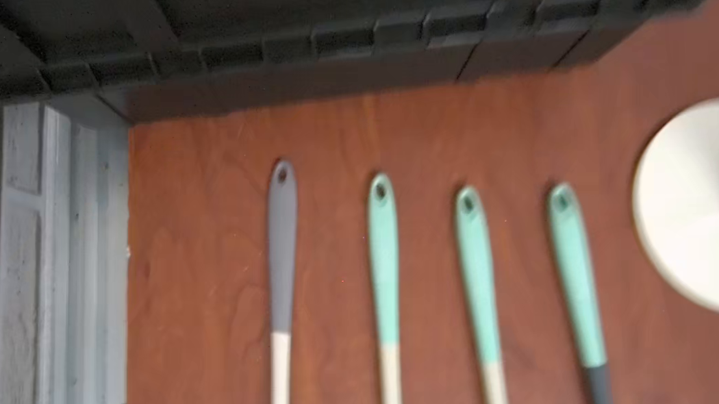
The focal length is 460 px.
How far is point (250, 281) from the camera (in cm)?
34.5
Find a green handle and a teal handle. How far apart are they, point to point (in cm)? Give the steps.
Green handle: at (384, 249), depth ≈ 32.9 cm
Teal handle: at (566, 218), depth ≈ 32.7 cm
Offset across the image ≈ 13.1 cm
Depth offset = 32.9 - 32.7 = 0.2 cm
Straight-line distance = √(offset across the image² + depth offset²) = √(13.1² + 0.2²) = 13.1 cm
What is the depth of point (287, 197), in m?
0.341
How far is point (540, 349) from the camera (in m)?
0.328
